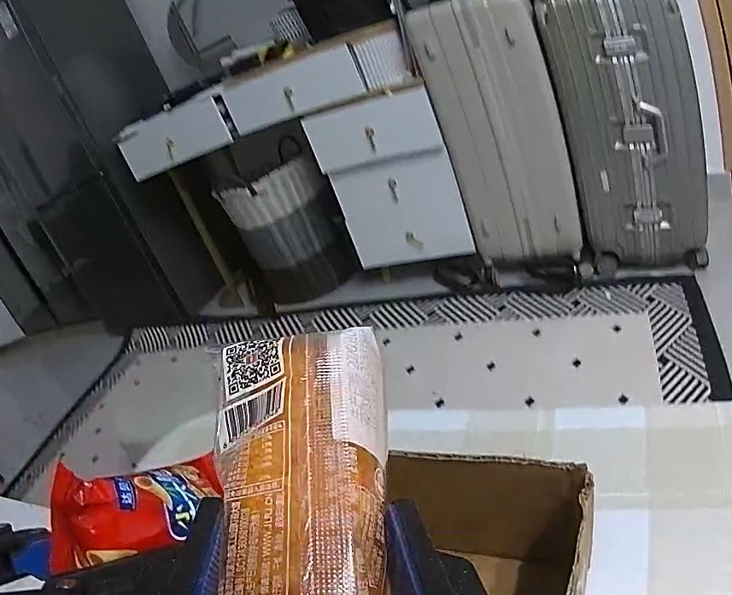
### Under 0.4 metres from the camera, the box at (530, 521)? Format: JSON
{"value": true}

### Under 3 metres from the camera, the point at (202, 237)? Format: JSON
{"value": true}

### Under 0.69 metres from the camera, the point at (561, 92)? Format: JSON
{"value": false}

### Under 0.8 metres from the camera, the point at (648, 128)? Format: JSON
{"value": false}

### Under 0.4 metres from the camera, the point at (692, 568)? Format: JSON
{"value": true}

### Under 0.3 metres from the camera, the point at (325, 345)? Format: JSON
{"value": true}

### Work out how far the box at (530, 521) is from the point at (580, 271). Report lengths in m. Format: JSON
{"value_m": 1.45}

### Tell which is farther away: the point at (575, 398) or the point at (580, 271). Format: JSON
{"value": "point at (580, 271)"}

